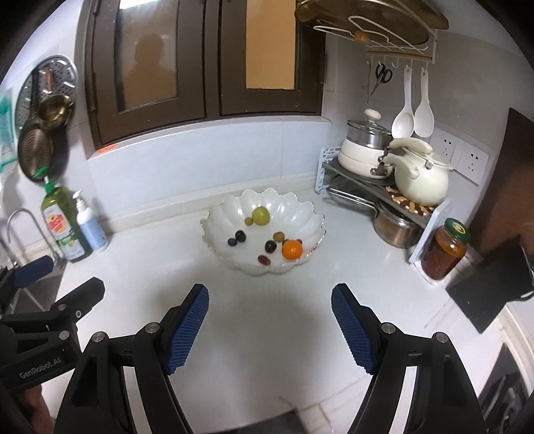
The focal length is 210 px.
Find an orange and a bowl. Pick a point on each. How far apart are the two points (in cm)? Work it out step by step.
Orange: at (292, 249), depth ≈ 42.7 cm
Bowl: at (295, 217), depth ≈ 53.6 cm
Difference in the image plane ≈ 7.5 cm
Depth difference = 53.6 − 42.7 = 10.9 cm
Distance = √(difference in the image plane² + depth difference²) = √(7.5² + 10.9²) = 13.2 cm
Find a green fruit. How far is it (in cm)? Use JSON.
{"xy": [260, 214], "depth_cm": 51.0}
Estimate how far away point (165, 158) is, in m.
0.482
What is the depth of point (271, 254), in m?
0.458
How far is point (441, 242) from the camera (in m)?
0.351
